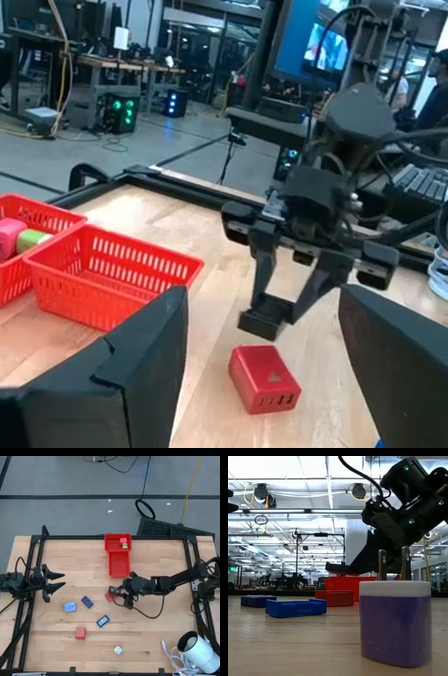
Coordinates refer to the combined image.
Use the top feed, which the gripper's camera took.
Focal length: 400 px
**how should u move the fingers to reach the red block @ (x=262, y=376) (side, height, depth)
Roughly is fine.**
Right: 2 centimetres; down: 18 centimetres; forward: 18 centimetres

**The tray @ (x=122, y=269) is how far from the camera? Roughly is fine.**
47 centimetres

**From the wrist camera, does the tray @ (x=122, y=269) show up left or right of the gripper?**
Left

